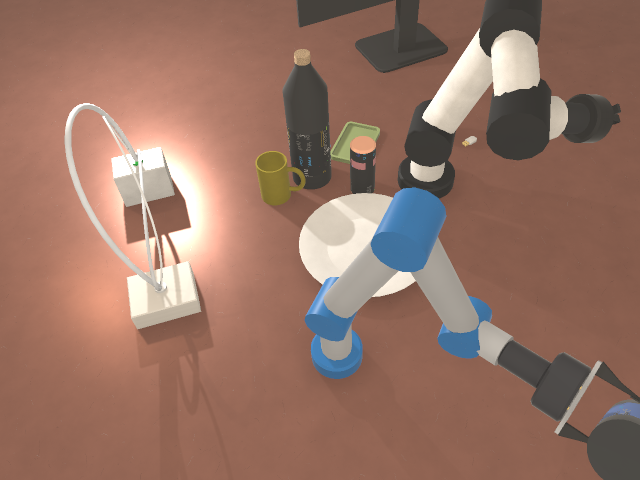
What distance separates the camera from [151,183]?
1.224 meters

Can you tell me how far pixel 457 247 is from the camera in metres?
1.137

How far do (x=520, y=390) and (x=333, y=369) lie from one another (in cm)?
31.0

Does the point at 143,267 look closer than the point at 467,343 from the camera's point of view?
No

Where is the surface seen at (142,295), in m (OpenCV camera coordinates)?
(-0.327, 0.102, 1.049)

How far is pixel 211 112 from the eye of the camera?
1.453 meters

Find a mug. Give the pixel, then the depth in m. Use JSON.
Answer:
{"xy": [277, 180], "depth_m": 1.180}

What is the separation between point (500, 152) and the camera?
901 mm

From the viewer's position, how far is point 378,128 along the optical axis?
4.474 ft

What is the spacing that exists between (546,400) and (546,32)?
1.187 metres

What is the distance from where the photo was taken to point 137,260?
45.54 inches

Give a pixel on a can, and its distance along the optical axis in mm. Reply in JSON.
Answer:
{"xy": [362, 165], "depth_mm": 1159}

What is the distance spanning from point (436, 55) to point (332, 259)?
0.748 metres

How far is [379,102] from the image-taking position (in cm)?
144.5

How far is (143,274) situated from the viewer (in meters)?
1.004

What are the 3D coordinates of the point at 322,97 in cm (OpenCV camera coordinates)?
(0.5, -27.3, 109.0)

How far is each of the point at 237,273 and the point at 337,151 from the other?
1.308 ft

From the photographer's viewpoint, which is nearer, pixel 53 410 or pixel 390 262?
pixel 390 262

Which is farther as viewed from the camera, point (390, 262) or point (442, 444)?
point (442, 444)
